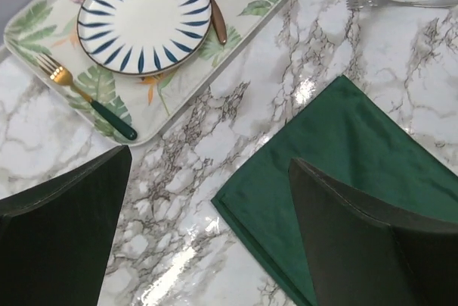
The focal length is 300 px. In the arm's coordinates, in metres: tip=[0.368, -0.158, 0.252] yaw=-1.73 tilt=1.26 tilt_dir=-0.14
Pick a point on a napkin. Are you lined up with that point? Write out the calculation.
Napkin: at (342, 135)
Where the gripper would land, going straight down: (222, 213)
Gap right in the image ≈ 0.157 m
Gap up in the image ≈ 0.097 m
Image right, in the arm's axes = (cos(yaw), sin(yaw)) = (cos(-1.73), sin(-1.73)) = (-0.159, -0.987)
Image up, in the arm's axes = (-sin(yaw), cos(yaw)) = (0.987, -0.159)
Move = gap right · image right + gap up · image up = 0.157 · (-0.159, -0.987) + 0.097 · (0.987, -0.159) = (0.071, -0.170) m
New position = tip + move = (0.368, -0.158) + (0.071, -0.170) = (0.439, -0.328) m
Distance to move = √(0.071² + (-0.170)²) = 0.184 m
Lined up (within 0.02 m)? 0.184 ≥ 0.02, so no
